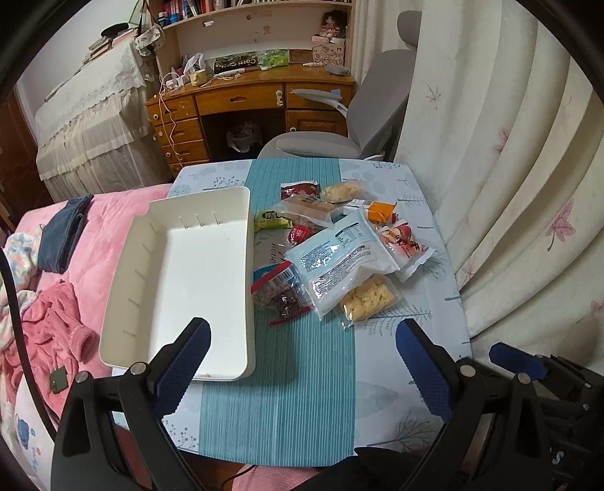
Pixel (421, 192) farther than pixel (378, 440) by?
Approximately 10.4 inches.
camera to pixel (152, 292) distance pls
Approximately 14.7 inches.
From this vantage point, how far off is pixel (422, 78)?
Approximately 14.0 inches.
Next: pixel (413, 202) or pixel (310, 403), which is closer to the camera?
Pixel (310, 403).
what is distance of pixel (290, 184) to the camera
Approximately 20.0 inches.
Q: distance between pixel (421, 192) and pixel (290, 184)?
Approximately 12.7 inches.
